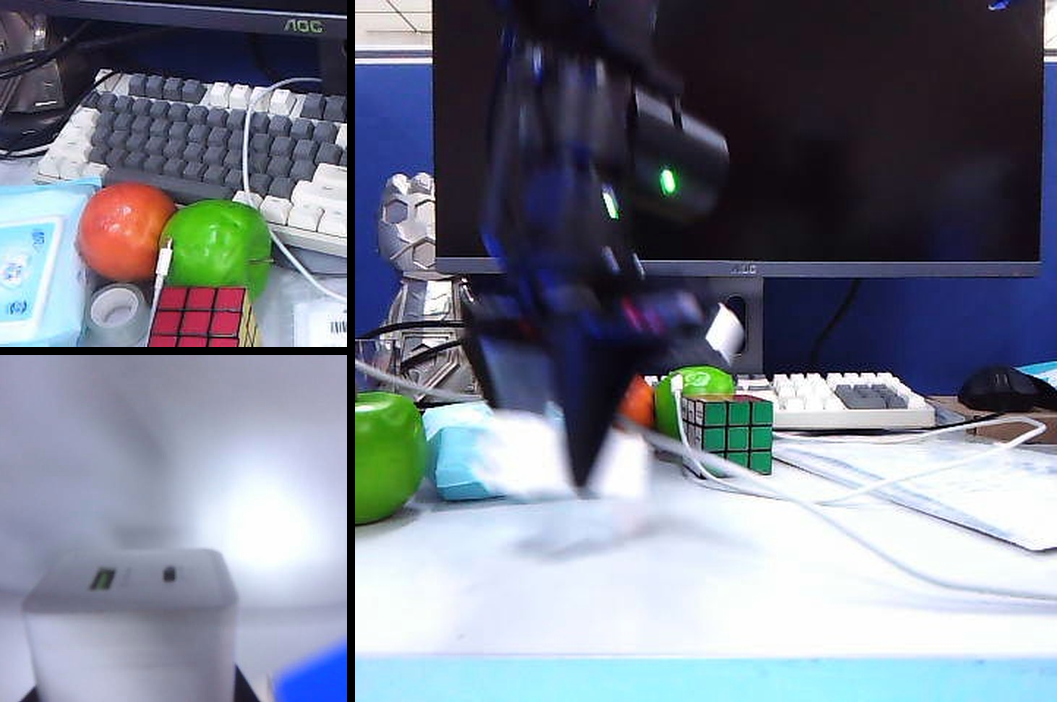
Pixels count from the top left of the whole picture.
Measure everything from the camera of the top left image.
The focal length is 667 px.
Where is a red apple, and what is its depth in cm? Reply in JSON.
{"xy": [128, 231], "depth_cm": 47.5}
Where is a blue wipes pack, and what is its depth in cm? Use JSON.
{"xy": [11, 291], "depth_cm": 48.6}
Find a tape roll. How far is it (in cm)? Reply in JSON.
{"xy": [118, 308], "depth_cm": 49.9}
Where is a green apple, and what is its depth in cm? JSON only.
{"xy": [217, 246], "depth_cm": 43.9}
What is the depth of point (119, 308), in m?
0.499
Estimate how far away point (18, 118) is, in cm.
65.0
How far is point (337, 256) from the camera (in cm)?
49.7
